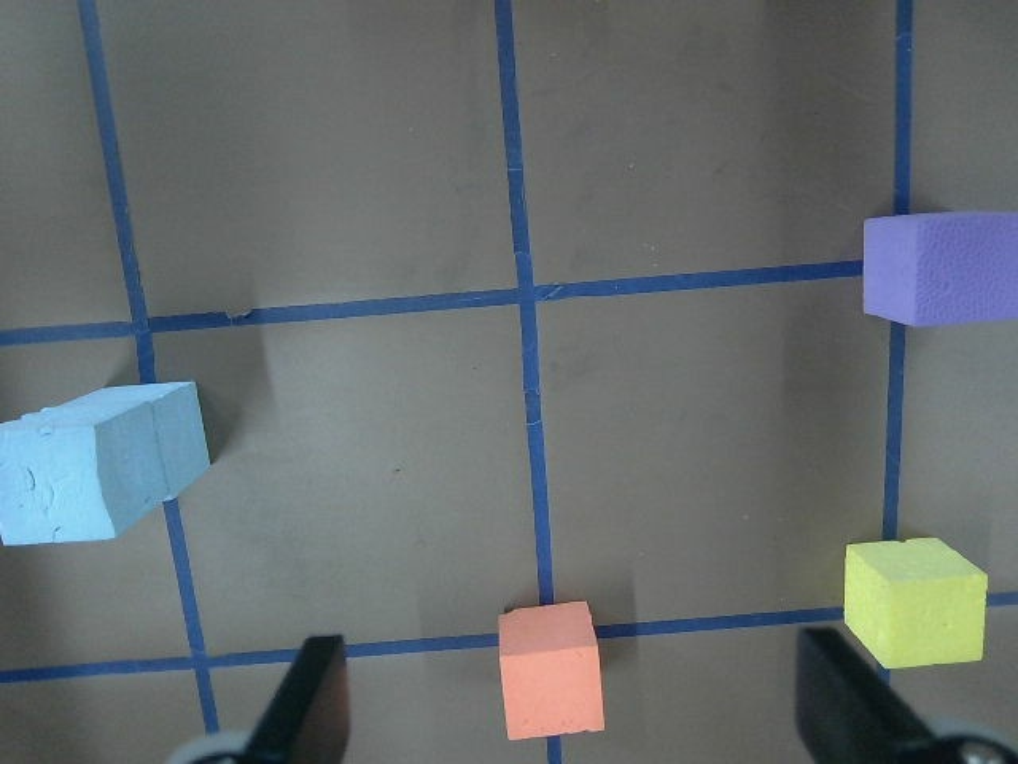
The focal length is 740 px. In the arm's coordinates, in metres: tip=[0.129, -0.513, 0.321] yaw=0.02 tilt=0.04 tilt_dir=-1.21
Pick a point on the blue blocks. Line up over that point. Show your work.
Blue blocks: at (99, 463)
Where the gripper would land: (525, 399)
Offset right in the image ≈ -0.213 m
Offset up in the image ≈ -0.006 m
Image right, in the arm's axes = (cos(yaw), sin(yaw)) = (cos(0.02), sin(0.02)) = (1.000, 0.020)
Image up, in the arm's axes = (-sin(yaw), cos(yaw)) = (-0.020, 1.000)
Move = offset right × image right + offset up × image up = -0.213 × (1.000, 0.020) + (-0.006) × (-0.020, 1.000) = (-0.213, -0.010) m
Goal = tip + move = (0.129, -0.513) + (-0.213, -0.010) = (-0.084, -0.523) m
Length of the move = √((-0.213)² + (-0.010)²) = 0.213 m
Lined up before the move (within 0.02 m)? 0.213 ≥ 0.02, so no
